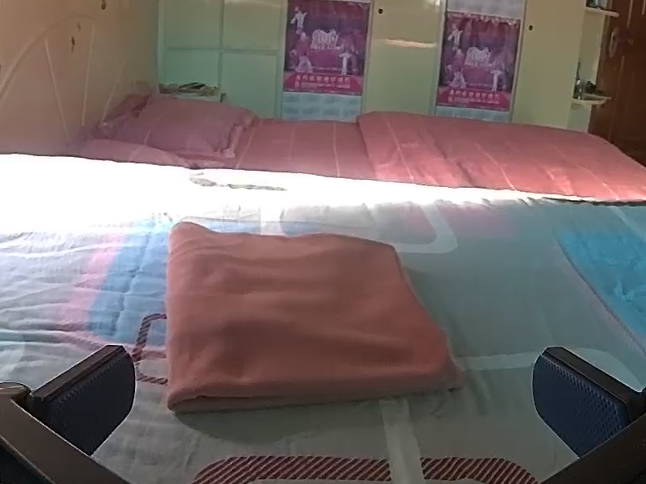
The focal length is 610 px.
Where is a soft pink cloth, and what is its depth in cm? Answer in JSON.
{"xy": [300, 315], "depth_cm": 55.4}
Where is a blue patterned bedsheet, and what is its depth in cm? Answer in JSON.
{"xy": [621, 294], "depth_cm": 70.2}
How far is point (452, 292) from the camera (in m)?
0.684
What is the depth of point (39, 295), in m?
0.572
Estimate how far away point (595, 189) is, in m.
1.738
